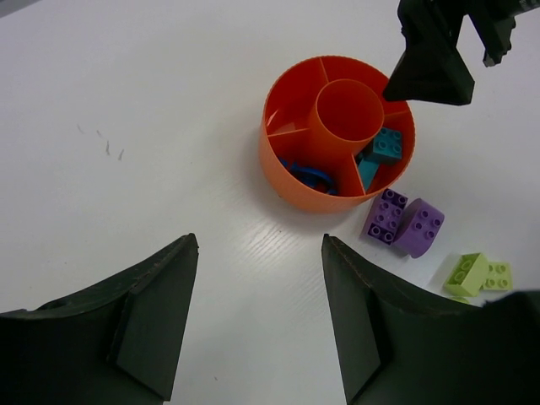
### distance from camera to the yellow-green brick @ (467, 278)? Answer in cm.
approximately 35.6 cm

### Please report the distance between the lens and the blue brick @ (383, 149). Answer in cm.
approximately 32.3 cm

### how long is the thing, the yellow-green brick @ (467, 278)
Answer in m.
approximately 0.054 m

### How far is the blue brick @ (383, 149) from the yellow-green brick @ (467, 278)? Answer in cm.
approximately 17.2 cm

